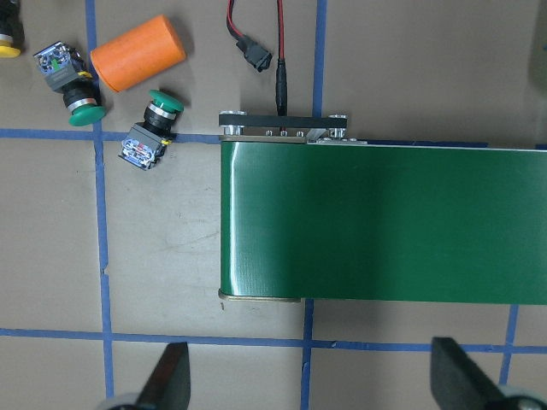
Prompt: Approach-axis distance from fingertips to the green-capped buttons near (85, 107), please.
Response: about 254 millimetres

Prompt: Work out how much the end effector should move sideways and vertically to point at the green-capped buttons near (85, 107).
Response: left 207 millimetres, up 130 millimetres

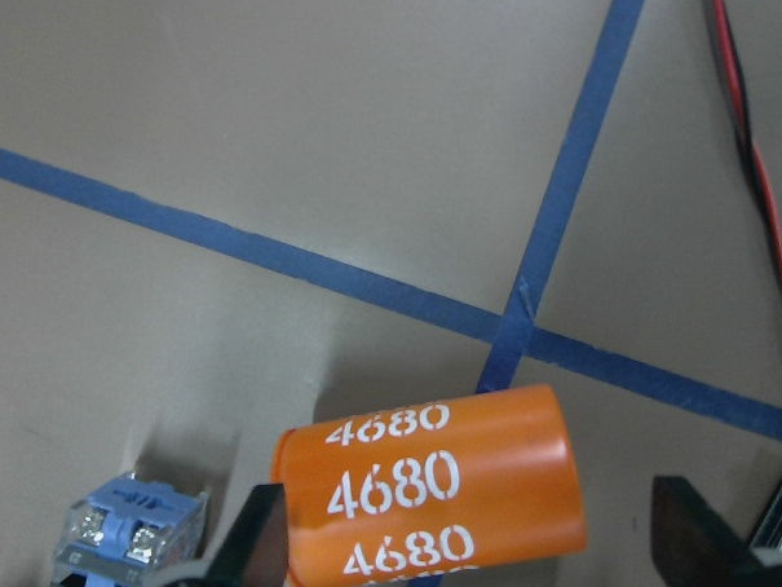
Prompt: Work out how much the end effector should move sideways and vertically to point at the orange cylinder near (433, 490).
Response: left 8 millimetres, up 5 millimetres

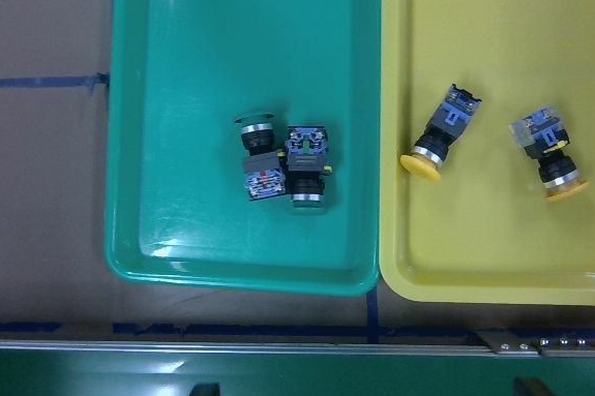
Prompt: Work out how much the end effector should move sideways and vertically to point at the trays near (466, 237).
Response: right 113 millimetres, up 10 millimetres

